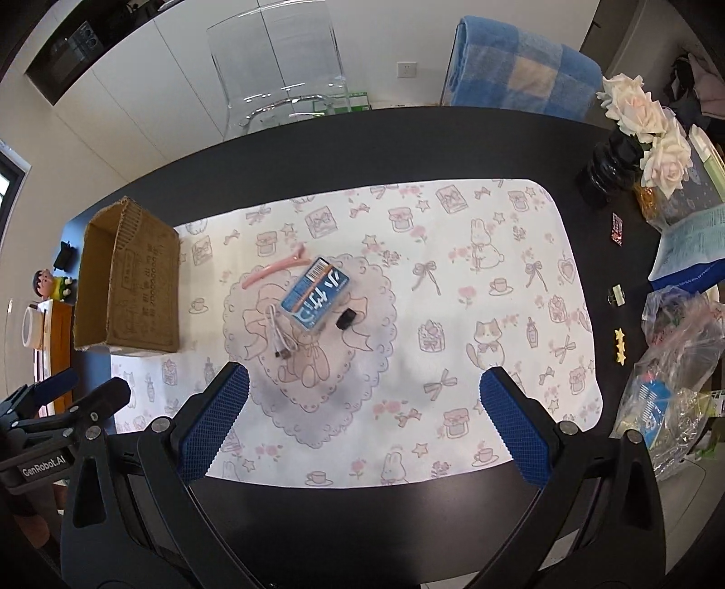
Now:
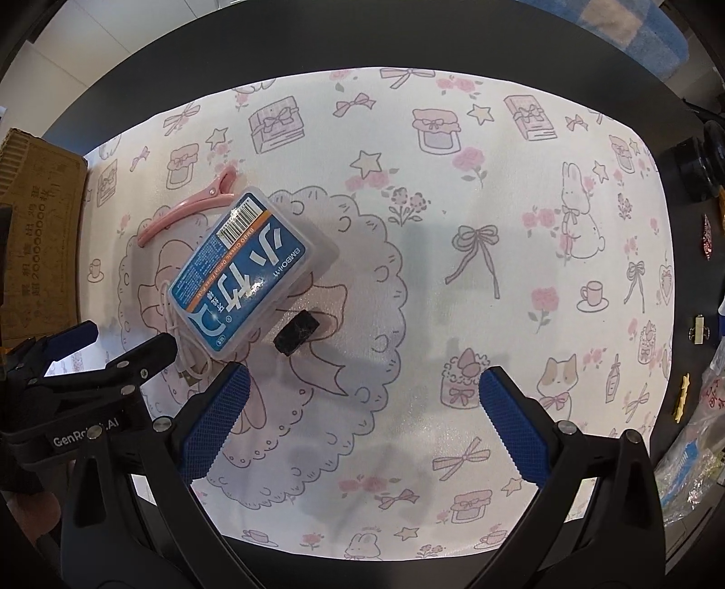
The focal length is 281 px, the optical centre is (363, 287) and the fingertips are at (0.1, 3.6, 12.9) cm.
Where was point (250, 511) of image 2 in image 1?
[315, 450]
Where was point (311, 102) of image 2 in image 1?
[337, 210]
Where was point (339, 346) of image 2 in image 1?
[366, 326]
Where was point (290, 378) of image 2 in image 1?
[342, 346]
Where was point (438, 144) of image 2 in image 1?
[402, 226]
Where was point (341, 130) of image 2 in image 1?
[355, 224]
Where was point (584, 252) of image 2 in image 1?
[488, 264]
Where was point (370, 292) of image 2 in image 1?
[378, 299]
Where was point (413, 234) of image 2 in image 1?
[394, 271]
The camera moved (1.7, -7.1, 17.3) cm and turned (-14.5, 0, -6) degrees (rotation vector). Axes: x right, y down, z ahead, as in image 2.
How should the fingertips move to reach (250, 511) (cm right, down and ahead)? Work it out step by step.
In image 1: (315, 450)
Lens distortion: too large to triangulate
Estimated depth ~ 15.8 cm
Right of the camera ~ -9.1 cm
Down from the camera ~ 18.1 cm
From the fingertips = (right, down, depth) - fingertips = (-9.1, 18.1, 15.8) - (0.1, 3.6, 12.9) = (-9.2, 14.5, 2.9) cm
Would closing now pinch that exact spot? no
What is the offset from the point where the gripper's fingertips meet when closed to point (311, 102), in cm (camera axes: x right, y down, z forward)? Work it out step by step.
In image 1: (337, 210)
Lens distortion: too large to triangulate
Estimated depth ~ 15.8 cm
Right of the camera ~ -3.5 cm
Down from the camera ~ -12.6 cm
From the fingertips = (right, down, depth) - fingertips = (-3.5, -12.6, 15.8) - (0.1, 3.6, 12.9) = (-3.6, -16.2, 2.9) cm
Would closing now pinch that exact spot? no
